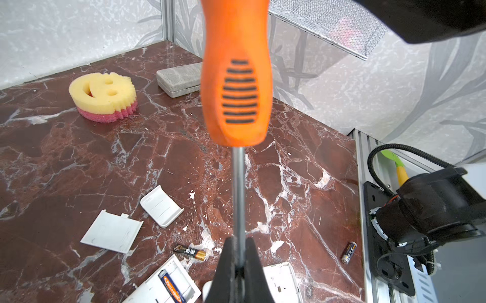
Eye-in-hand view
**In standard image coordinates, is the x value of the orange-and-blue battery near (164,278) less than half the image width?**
yes

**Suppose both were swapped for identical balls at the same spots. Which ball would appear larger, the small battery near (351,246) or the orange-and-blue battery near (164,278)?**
the orange-and-blue battery

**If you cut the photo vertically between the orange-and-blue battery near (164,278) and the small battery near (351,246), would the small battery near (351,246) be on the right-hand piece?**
yes

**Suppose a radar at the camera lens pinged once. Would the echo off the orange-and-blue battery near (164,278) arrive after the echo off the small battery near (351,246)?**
no

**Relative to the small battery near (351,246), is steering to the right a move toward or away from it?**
toward

